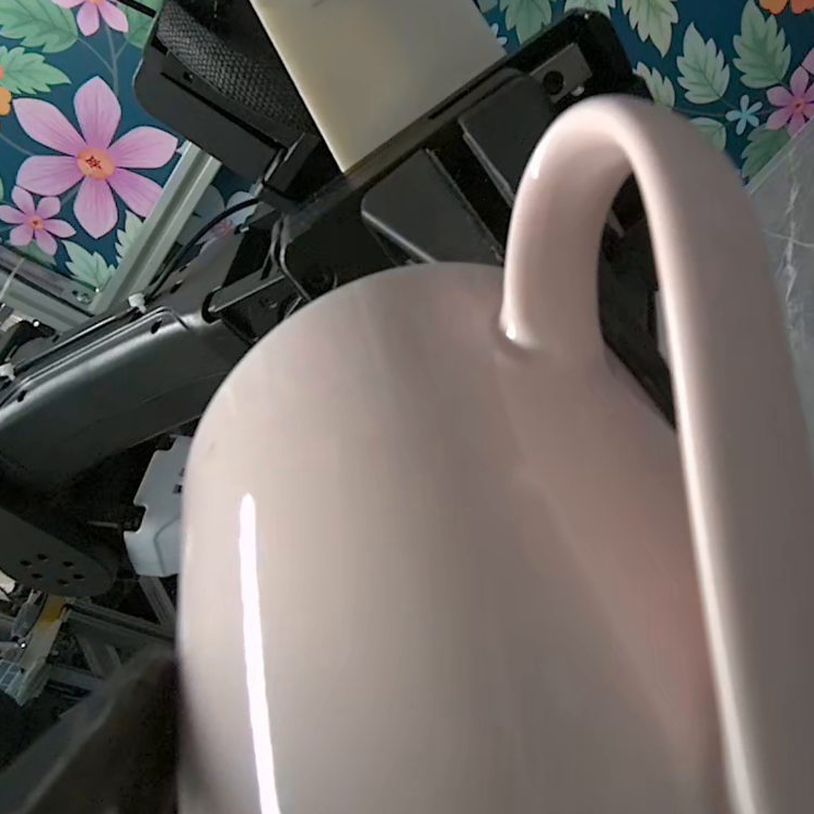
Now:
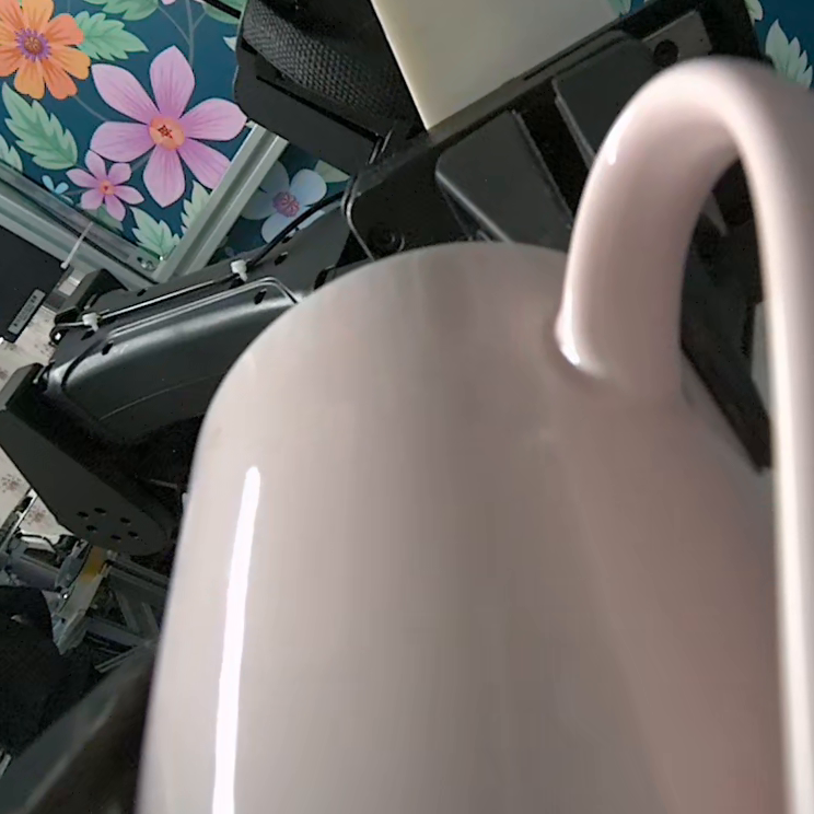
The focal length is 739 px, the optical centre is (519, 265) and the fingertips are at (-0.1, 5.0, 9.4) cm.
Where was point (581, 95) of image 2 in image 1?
[486, 129]
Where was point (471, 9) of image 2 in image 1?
[376, 61]
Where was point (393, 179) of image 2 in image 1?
[321, 223]
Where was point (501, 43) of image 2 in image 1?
[406, 87]
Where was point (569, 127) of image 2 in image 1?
[478, 158]
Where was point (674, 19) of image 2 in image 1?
[557, 51]
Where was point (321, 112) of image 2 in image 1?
[246, 128]
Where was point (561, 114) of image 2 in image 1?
[470, 147]
